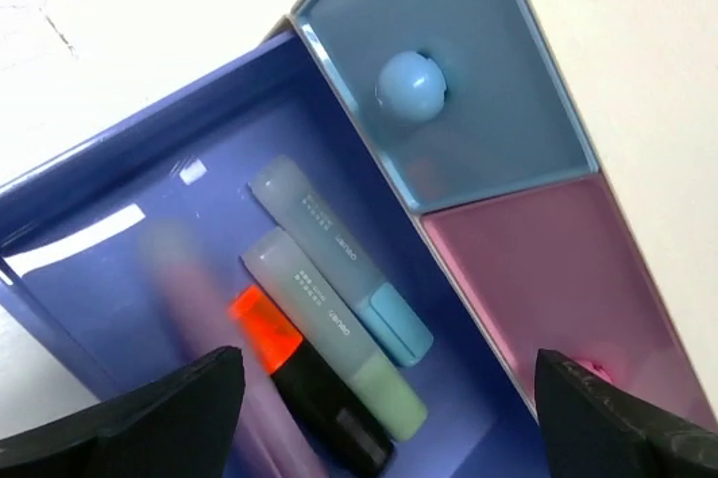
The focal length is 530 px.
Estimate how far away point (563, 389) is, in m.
0.121
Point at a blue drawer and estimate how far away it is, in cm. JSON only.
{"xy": [398, 38], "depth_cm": 14.3}
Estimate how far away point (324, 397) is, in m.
0.234
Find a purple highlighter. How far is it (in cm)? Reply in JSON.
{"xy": [290, 477], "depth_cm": 22.3}
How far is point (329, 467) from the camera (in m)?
0.255
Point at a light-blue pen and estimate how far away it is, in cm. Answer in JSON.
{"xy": [282, 187], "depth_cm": 23.4}
